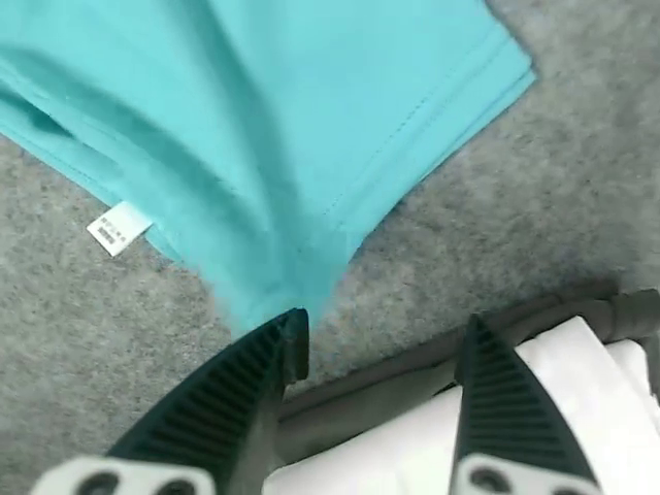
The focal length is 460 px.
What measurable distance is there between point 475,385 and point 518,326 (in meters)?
0.113

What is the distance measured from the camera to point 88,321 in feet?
0.644

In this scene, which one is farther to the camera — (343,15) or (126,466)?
(343,15)

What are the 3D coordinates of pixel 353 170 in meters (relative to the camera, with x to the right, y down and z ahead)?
(0.005, -0.031, 0.182)

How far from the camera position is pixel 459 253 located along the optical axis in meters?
0.200

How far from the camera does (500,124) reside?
18.1 cm

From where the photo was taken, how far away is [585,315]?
19.5 cm

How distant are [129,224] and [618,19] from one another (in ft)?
0.655

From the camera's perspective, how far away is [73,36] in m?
0.157

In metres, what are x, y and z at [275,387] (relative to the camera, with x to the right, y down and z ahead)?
(-0.015, 0.033, 0.112)

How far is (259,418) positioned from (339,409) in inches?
4.77

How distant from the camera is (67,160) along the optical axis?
0.170 metres

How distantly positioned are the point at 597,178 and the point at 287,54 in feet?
0.441

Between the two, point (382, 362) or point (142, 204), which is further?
point (382, 362)

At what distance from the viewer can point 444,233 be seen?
0.641ft

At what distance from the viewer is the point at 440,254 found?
19.9 cm

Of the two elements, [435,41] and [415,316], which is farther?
[415,316]

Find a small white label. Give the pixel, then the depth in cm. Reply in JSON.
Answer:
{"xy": [121, 230], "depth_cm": 18.3}
